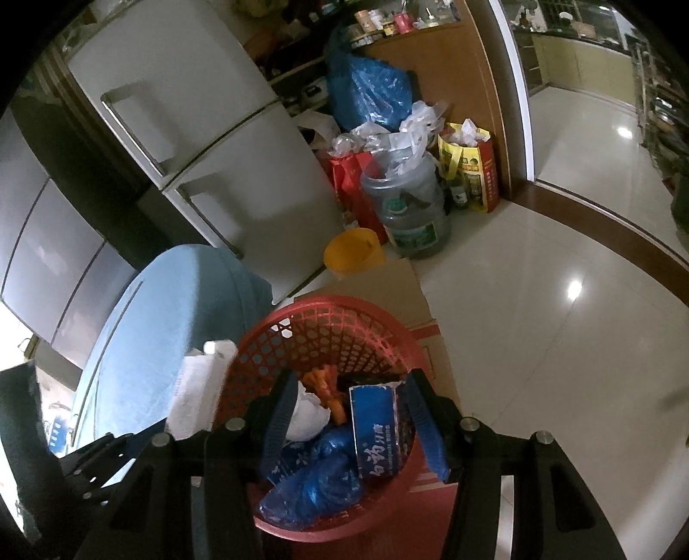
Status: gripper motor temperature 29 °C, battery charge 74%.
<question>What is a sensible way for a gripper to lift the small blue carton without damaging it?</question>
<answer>Grip its sides gently, without crushing it</answer>
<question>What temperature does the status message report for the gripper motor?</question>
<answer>29 °C</answer>
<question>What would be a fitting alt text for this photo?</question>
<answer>A gripper reaches over a red plastic basket of assorted items on a shiny tiled floor near a fridge.</answer>
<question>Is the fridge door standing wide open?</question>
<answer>No, it's closed</answer>
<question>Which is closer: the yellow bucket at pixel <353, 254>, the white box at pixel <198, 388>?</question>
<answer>white box</answer>
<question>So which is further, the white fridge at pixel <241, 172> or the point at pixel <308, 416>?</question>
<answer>white fridge</answer>
